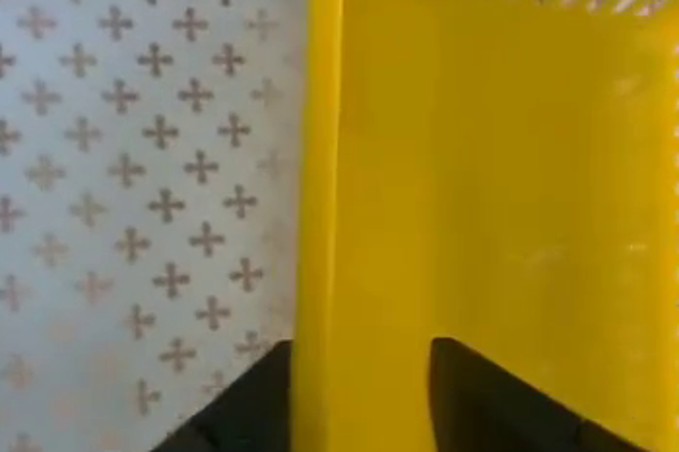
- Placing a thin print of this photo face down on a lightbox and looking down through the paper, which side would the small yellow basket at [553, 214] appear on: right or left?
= left
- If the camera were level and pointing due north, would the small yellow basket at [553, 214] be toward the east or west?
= east
